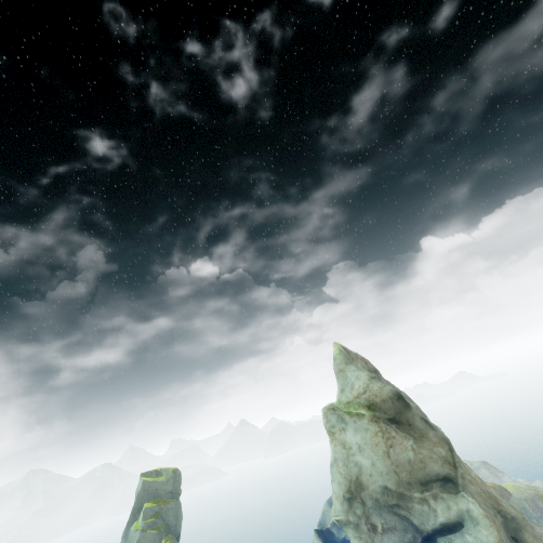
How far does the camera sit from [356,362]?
138 ft

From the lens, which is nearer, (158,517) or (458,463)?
(458,463)

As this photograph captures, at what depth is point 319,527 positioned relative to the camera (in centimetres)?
5112

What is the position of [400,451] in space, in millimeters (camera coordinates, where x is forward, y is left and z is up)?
(33527, -12443, -18249)

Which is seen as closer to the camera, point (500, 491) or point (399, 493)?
point (399, 493)

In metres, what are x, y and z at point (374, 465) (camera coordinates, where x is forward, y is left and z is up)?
(33.55, -9.98, -19.70)

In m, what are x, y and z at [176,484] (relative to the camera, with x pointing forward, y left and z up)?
(55.41, 15.66, -36.35)

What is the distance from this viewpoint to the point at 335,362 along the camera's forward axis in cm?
4214

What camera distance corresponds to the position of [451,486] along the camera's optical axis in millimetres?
32123

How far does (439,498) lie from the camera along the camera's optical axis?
3124 cm

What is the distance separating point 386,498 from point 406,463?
3.63 metres

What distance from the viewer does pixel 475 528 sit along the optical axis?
28952mm

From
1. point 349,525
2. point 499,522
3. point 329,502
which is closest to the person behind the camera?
point 499,522

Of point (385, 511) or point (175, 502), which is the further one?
point (175, 502)

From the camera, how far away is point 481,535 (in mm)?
28345

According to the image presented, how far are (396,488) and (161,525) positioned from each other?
3889cm

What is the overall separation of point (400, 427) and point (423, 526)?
822 centimetres

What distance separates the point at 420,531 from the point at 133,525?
4408 centimetres

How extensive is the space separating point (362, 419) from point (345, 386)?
14.2 ft

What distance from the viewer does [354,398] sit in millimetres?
38177

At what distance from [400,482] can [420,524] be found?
3.37 meters

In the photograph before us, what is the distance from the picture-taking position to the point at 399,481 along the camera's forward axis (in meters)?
32.4

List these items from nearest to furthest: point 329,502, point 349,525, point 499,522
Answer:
point 499,522 < point 349,525 < point 329,502
